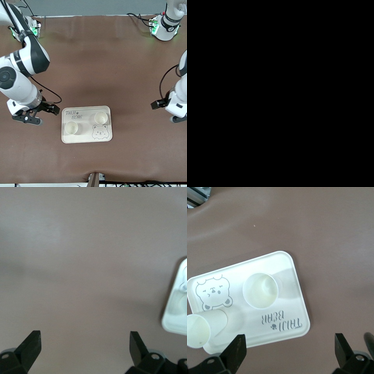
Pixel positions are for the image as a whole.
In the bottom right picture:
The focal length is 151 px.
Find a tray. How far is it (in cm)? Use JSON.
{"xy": [291, 270], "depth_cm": 37.9}
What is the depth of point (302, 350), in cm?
39.5
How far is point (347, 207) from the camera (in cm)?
35.6
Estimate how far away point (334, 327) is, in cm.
38.0
